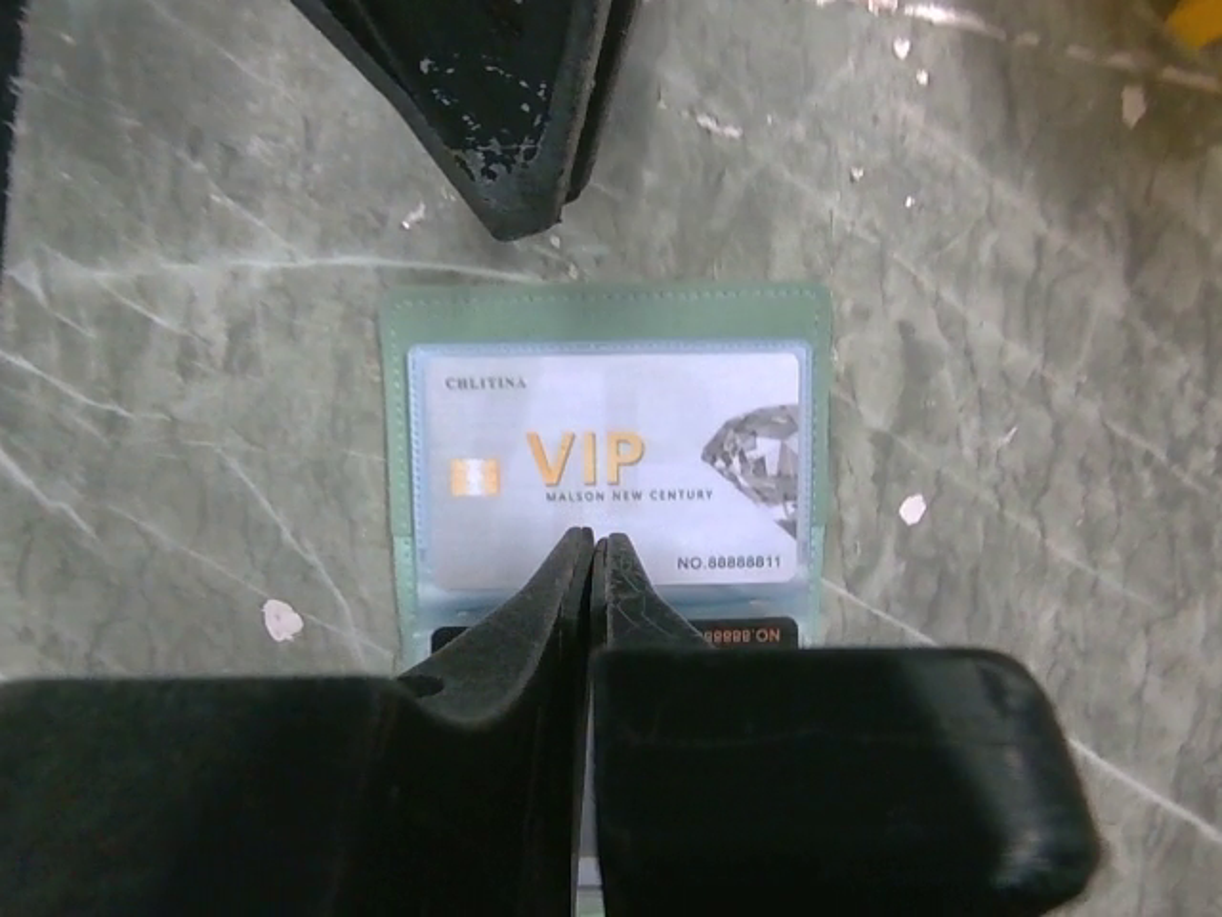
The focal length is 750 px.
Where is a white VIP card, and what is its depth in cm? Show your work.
Location: (676, 449)
Edge pixels: (416, 471), (811, 461)
Apparent span = √((811 - 416)² + (471 - 461)²) = 395 px
True span ≈ 9.2 cm
Depth = focal length · true span / apparent span = 750 · 9.2 / 395 = 17.5 cm
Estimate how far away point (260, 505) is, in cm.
17.9
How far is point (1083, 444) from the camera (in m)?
0.192
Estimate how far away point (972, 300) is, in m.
0.185
